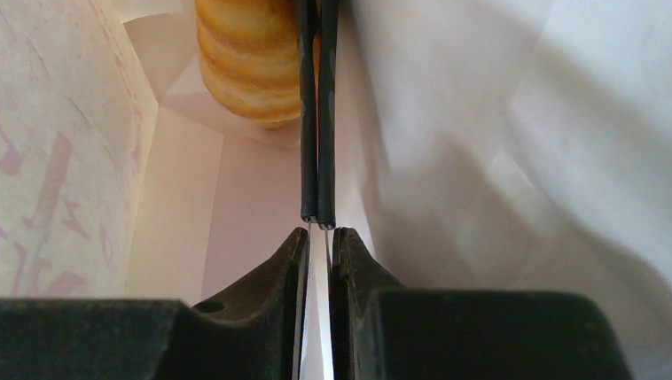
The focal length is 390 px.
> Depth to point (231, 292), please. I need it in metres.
0.08 m
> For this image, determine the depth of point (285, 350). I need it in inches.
3 in
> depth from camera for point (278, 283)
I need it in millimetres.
88 mm
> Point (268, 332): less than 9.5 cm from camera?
Yes
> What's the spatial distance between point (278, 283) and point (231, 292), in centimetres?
1 cm
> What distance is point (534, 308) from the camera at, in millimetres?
34 mm
